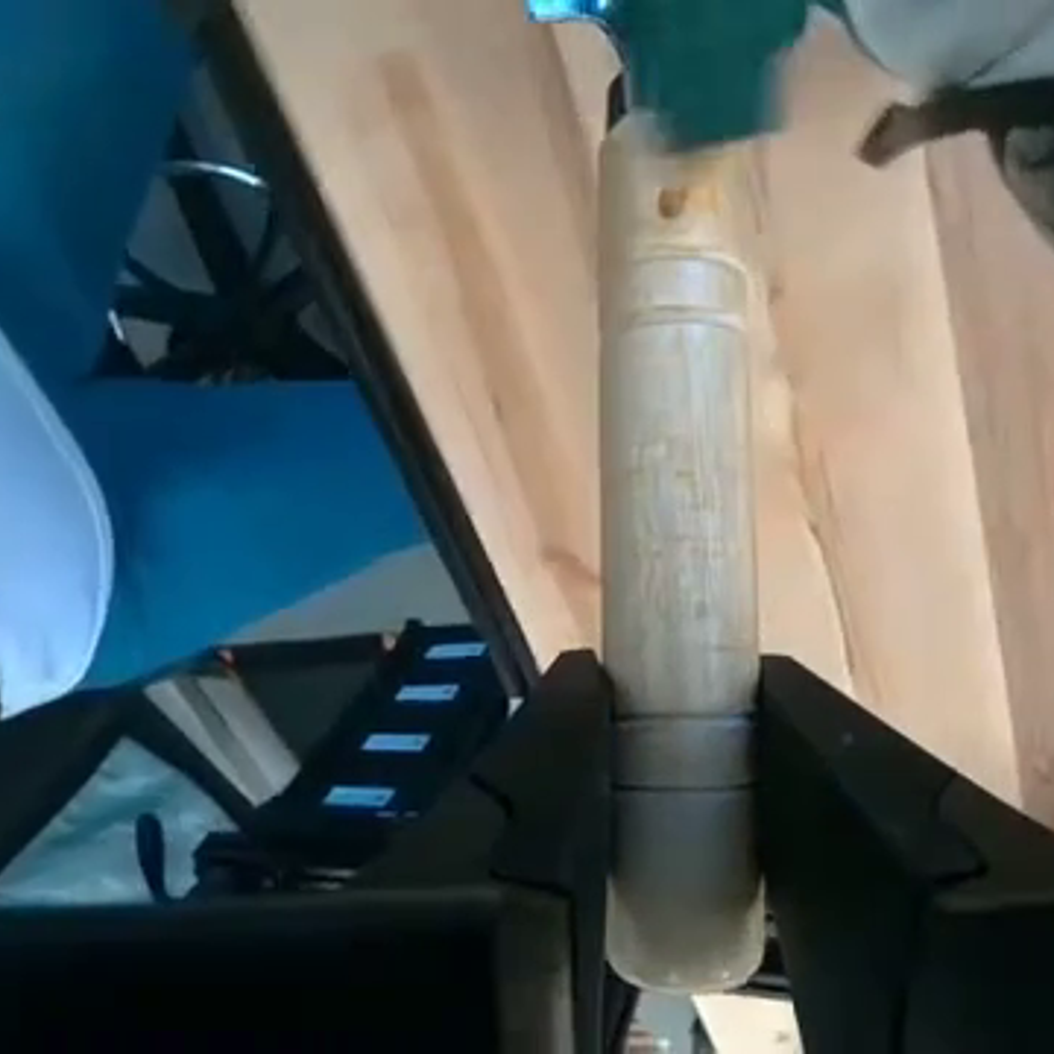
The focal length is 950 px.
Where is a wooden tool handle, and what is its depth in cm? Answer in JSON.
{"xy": [677, 200], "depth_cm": 10.2}
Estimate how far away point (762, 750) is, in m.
0.09
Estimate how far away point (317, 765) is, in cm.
59.3
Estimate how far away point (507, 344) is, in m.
0.33
